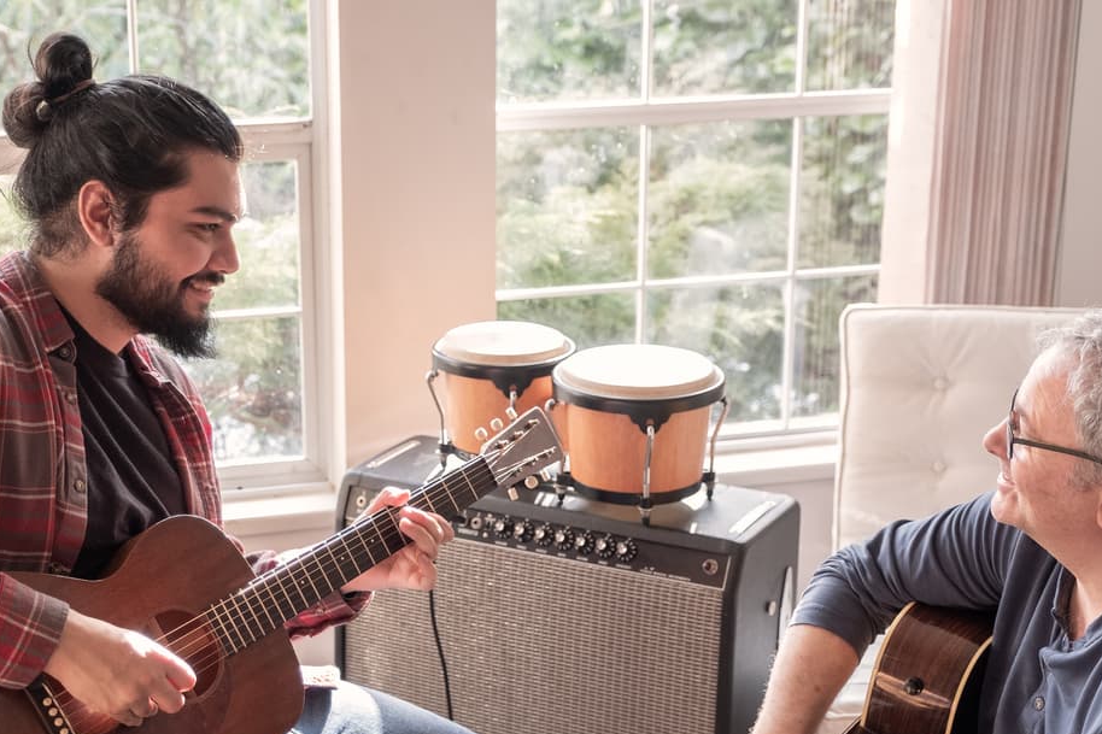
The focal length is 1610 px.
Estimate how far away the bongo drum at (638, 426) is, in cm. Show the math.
Edges: (552, 415), (725, 415)
True size: about 27.7 cm
Size in the image = 725 - 552 = 173 px
Distance from the camera = focal length * true size / size in the image = 1610 * 27.7 / 173 = 257.8 cm
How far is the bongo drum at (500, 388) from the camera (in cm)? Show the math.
Edges: (432, 349), (575, 349)
True size: about 24.0 cm
Size in the image = 575 - 432 = 143 px
Distance from the camera = focal length * true size / size in the image = 1610 * 24.0 / 143 = 270.2 cm
